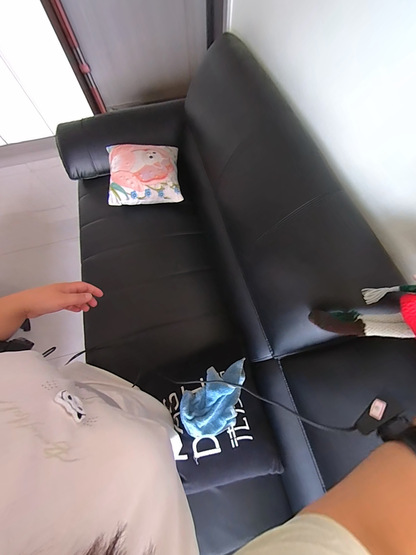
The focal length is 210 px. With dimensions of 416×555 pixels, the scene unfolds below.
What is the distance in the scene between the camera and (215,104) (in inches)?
36.89

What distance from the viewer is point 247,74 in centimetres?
76.0

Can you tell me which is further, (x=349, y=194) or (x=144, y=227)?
(x=144, y=227)

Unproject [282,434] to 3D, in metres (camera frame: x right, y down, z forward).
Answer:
(0.211, 0.440, 0.592)

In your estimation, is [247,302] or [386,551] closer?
[386,551]

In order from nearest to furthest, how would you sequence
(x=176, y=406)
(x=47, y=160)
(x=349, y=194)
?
(x=349, y=194), (x=176, y=406), (x=47, y=160)

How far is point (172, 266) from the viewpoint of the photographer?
1.18 meters

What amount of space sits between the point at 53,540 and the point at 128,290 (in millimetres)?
800

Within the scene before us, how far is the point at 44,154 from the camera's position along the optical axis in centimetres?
186.0

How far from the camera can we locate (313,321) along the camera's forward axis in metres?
0.47

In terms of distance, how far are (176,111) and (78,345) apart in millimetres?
1359

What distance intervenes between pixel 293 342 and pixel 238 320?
0.27 m

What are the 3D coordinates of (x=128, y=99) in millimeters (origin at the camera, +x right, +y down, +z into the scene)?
(-725, -1620, 1920)

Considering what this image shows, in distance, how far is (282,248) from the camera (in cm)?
61.8

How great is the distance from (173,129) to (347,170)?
3.110ft

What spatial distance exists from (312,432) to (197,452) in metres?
0.32

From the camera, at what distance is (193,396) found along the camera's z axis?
0.63 meters

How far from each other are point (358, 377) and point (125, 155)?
1194mm

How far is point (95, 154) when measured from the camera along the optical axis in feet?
3.56

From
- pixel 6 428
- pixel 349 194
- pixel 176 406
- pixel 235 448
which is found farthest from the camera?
pixel 176 406

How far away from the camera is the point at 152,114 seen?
43.04 inches

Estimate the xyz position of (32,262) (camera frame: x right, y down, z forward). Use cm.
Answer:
(-127.0, -10.6, 152.2)

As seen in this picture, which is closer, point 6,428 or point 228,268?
point 6,428
